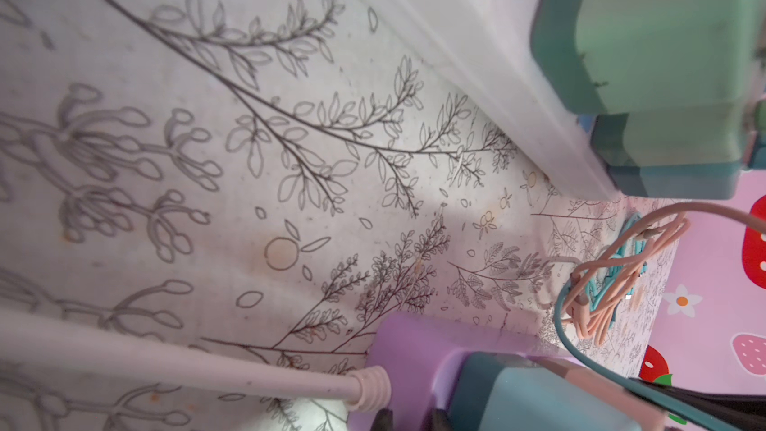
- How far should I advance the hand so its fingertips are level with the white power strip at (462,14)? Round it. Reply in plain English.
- Only counting the approach direction, the white power strip at (462,14) is forward of the fingertip plane by 3 cm.
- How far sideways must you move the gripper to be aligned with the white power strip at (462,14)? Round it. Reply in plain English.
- The lateral move that lines the hand up with the white power strip at (462,14) is 1 cm to the right.
